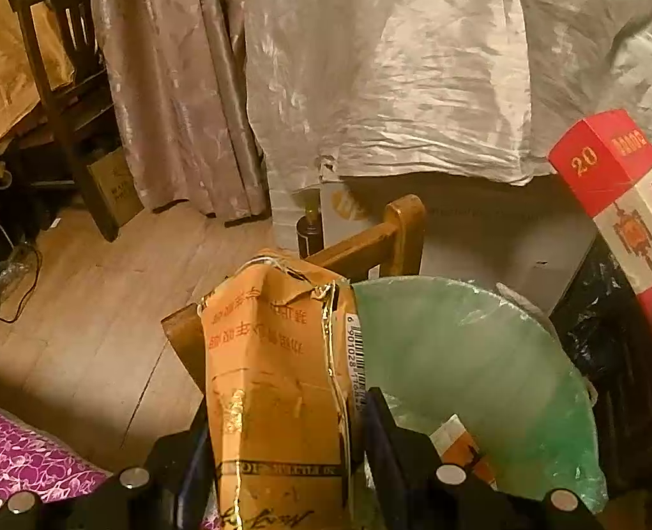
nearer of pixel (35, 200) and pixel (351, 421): pixel (351, 421)
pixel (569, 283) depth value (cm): 65.1
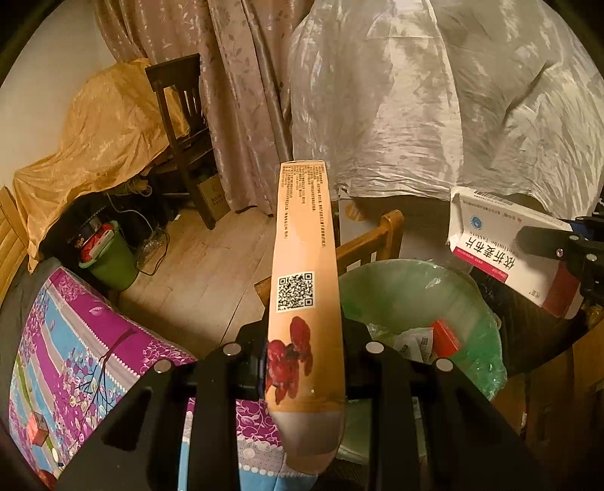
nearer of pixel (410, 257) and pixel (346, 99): pixel (346, 99)
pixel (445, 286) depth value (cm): 26.6
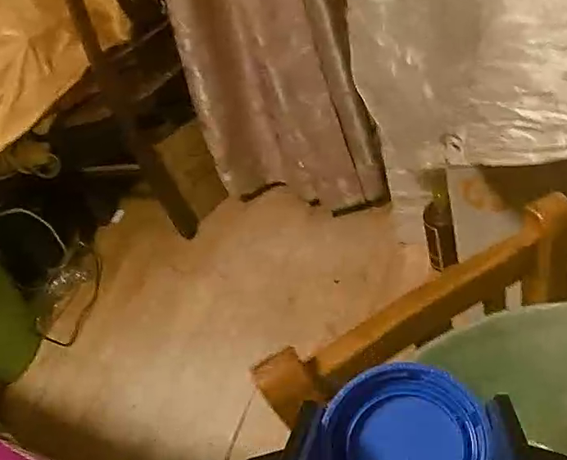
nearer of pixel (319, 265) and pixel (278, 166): pixel (319, 265)
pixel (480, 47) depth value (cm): 37.7
